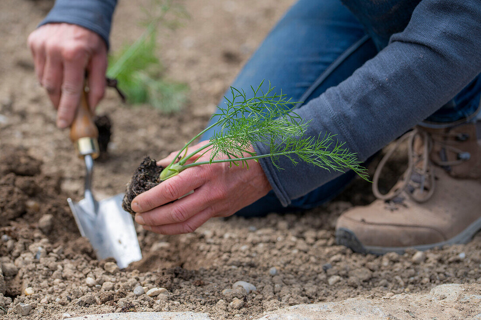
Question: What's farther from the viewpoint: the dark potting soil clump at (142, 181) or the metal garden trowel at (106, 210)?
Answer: metal garden trowel

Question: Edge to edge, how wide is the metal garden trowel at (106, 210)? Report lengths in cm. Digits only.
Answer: 7.6

